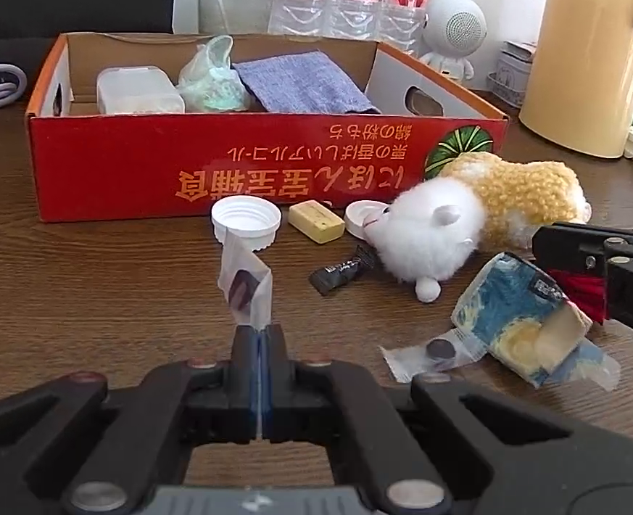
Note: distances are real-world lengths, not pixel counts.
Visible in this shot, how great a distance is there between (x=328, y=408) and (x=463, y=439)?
2.9 cm

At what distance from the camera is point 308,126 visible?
12.51 inches

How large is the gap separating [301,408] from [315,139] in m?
0.247

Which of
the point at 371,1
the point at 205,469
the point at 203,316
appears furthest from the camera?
the point at 371,1

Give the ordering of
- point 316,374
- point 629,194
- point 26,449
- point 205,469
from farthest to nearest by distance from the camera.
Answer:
point 629,194 → point 205,469 → point 316,374 → point 26,449

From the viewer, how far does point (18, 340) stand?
222mm

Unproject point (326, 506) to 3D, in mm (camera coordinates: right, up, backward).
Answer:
(2, -30, -60)

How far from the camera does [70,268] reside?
10.72 inches

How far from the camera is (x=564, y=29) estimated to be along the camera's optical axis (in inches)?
20.30

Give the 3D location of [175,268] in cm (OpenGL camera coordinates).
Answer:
(-7.6, -0.7, -28.7)

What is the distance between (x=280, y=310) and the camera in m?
0.274

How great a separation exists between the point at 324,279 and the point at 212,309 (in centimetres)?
6.3

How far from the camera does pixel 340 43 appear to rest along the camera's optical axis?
52.0 centimetres

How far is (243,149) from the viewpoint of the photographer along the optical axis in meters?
0.314

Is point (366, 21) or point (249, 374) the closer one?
point (249, 374)

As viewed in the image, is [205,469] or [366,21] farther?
[366,21]

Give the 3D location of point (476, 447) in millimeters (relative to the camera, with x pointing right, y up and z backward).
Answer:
(23, -28, -72)

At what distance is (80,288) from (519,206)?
245mm

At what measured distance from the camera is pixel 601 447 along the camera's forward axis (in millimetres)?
68

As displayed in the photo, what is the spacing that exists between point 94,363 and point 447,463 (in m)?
0.185

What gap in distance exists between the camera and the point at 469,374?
25.3cm

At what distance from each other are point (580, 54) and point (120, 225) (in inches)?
19.53

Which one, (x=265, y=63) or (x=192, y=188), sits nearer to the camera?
(x=192, y=188)
